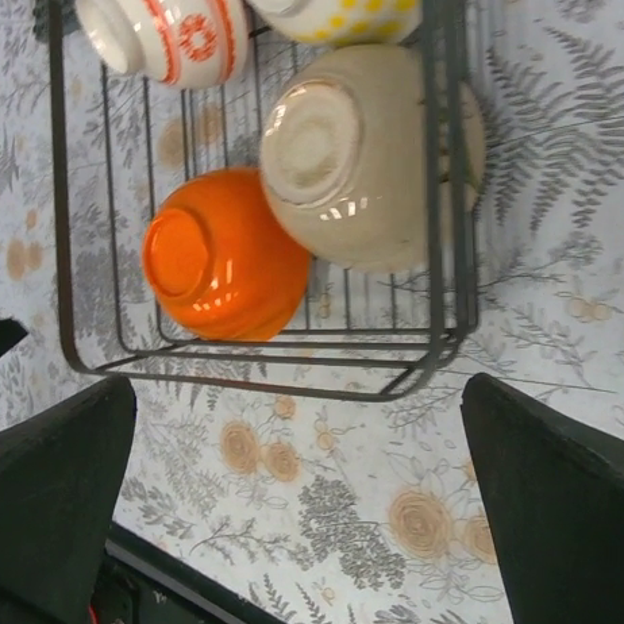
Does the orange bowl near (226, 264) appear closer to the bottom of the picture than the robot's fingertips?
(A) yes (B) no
B
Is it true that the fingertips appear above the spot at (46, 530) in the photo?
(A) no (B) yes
B
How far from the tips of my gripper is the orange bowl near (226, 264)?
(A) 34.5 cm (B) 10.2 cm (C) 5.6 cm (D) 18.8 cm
D
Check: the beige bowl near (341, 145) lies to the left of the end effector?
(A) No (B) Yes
A
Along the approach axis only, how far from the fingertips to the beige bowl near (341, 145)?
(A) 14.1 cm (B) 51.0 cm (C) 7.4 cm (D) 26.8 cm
A
